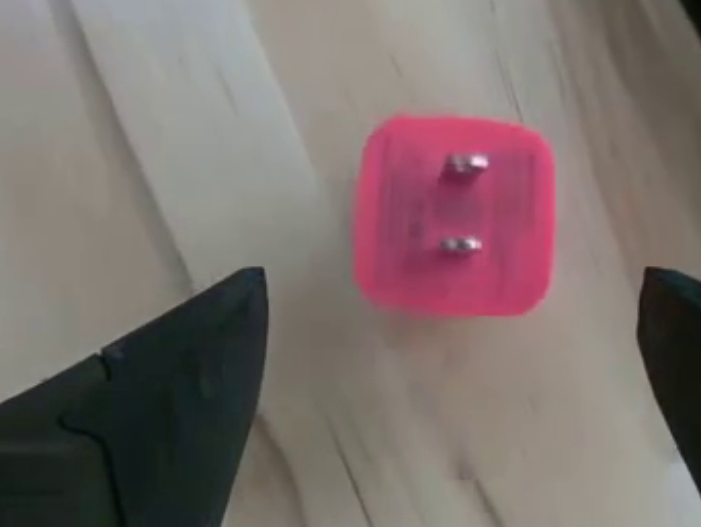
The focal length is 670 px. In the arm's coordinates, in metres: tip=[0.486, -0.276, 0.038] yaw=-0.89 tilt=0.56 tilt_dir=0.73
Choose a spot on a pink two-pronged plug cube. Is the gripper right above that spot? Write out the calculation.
Pink two-pronged plug cube: at (451, 218)
Spot straight below the gripper: (469, 301)
Offset right in the picture ≈ -0.003 m
Offset up in the picture ≈ 0.014 m
Picture right, in the arm's axes = (cos(yaw), sin(yaw)) = (cos(-0.89), sin(-0.89)) = (0.629, -0.777)
Picture up, in the arm's axes = (-sin(yaw), cos(yaw)) = (0.777, 0.629)
Move = offset right * picture right + offset up * picture up = -0.003 * (0.629, -0.777) + 0.014 * (0.777, 0.629) = (0.009, 0.011) m
Goal = tip + move = (0.486, -0.276) + (0.009, 0.011) = (0.495, -0.265) m
Length of the move = sqrt(0.009^2 + 0.011^2) = 0.014 m
Lined up (within 0.02 m)? 0.014 < 0.02, so yes
